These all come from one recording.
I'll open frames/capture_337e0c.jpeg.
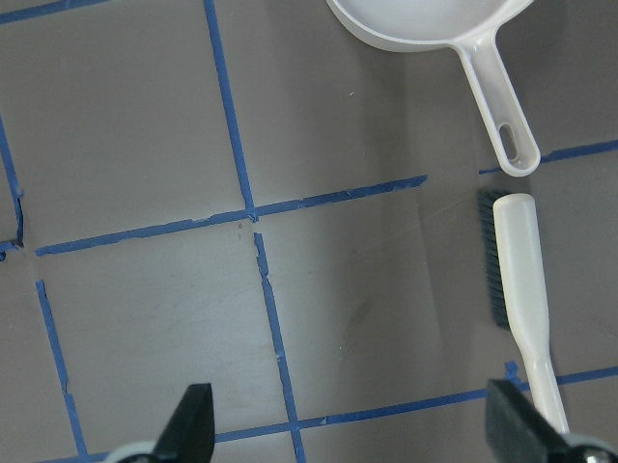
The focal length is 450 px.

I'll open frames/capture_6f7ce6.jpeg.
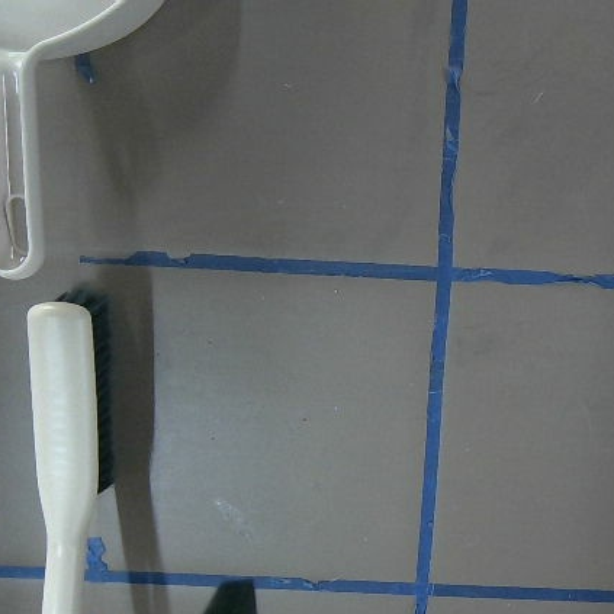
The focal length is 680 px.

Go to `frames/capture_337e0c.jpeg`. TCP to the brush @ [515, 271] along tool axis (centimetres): 25.2
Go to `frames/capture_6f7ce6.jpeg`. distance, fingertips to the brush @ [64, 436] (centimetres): 35.0
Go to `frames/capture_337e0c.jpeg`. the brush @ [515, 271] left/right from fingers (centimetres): right: 17.3
